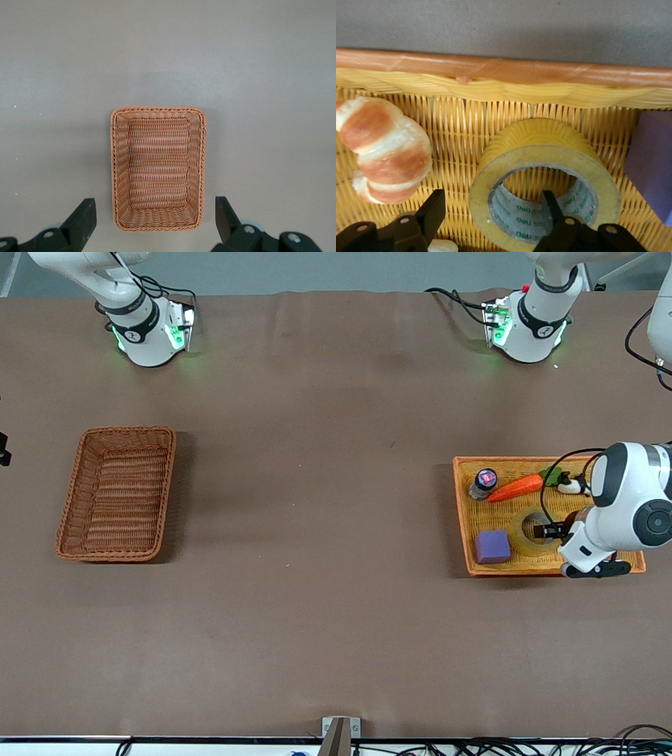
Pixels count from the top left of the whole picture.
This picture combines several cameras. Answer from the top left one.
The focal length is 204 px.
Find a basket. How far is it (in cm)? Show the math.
Position in the image: (118, 168)
Edges: (158, 107), (158, 230)
Apparent size = 230 − 107 = 123 px
Actual size ≈ 33.6 cm
Depth = focal length × actual size ÷ apparent size = 204 × 33.6 ÷ 123 = 55.7 cm
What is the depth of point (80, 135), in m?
0.575
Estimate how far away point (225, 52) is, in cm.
55.9
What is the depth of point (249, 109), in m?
0.580
